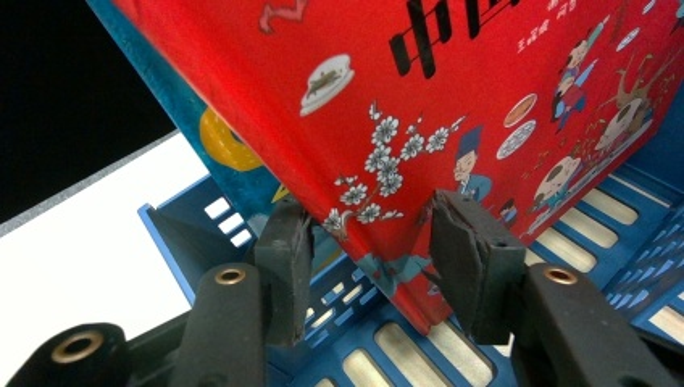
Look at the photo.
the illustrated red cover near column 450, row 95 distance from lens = 8.0 cm
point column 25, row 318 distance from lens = 25.0 cm
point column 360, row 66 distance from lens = 6.2 cm
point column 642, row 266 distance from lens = 16.4 cm
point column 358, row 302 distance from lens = 19.3 cm
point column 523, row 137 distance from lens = 11.5 cm
